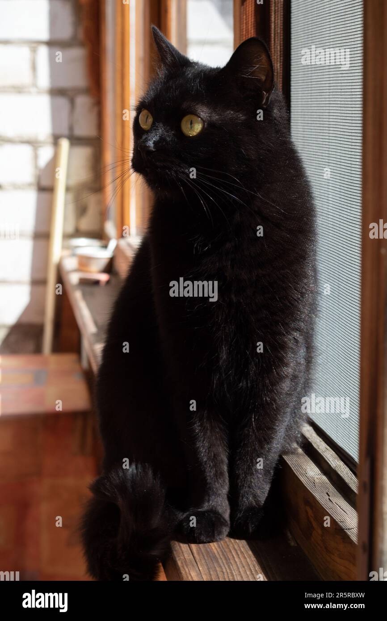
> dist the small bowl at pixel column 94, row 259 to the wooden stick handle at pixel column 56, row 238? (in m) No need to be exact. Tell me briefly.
About 0.6 m apart.
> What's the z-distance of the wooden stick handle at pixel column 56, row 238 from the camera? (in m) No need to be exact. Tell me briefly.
It's about 3.2 m away.
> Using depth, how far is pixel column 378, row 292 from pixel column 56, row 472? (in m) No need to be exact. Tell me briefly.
My estimate is 2.1 m.
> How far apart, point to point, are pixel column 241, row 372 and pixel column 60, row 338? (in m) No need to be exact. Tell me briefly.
They're about 2.1 m apart.
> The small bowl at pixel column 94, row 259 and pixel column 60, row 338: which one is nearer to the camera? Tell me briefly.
The small bowl at pixel column 94, row 259 is closer to the camera.
